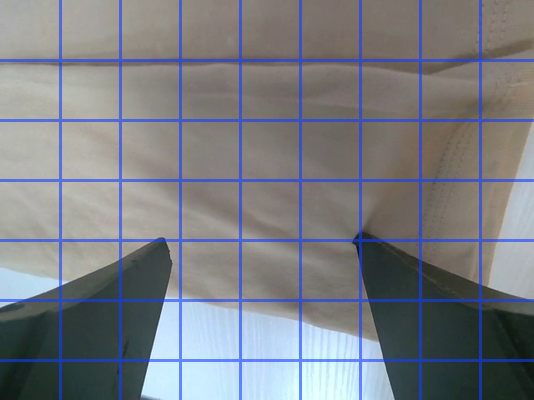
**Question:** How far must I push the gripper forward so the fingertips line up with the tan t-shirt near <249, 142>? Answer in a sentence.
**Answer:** The forward offset of the tan t-shirt near <249, 142> from the gripper's fingertips along the tool axis is 0.031 m.

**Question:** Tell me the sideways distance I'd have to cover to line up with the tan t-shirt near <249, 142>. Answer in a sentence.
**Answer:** To be in line with the tan t-shirt near <249, 142>, the fingertips should slide 0.007 m left.

